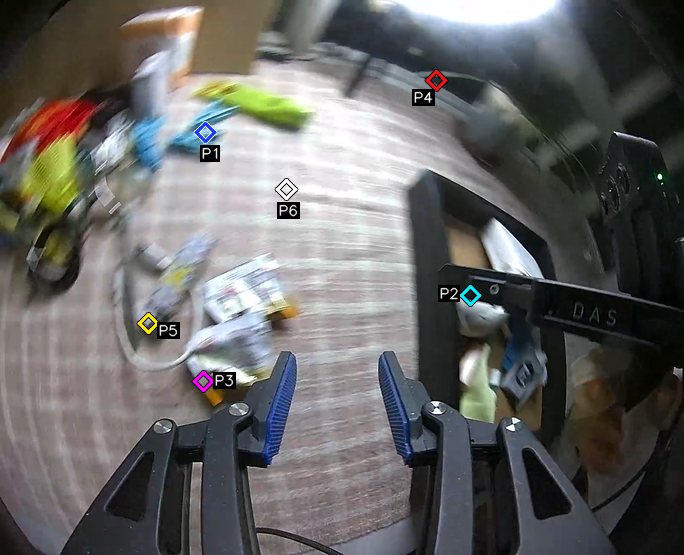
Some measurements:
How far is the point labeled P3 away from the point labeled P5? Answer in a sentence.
My estimate is 6.6 cm.
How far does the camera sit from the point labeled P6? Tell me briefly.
Approximately 25.1 cm.
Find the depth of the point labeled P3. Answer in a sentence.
The camera is 16.4 cm from the point labeled P3.
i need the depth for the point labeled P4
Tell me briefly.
About 39.9 cm from the camera.
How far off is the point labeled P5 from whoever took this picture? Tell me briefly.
Maybe 16.8 cm.
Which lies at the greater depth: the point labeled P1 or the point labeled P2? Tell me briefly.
Farther: the point labeled P1
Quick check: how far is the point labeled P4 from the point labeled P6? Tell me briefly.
roughly 45.5 cm
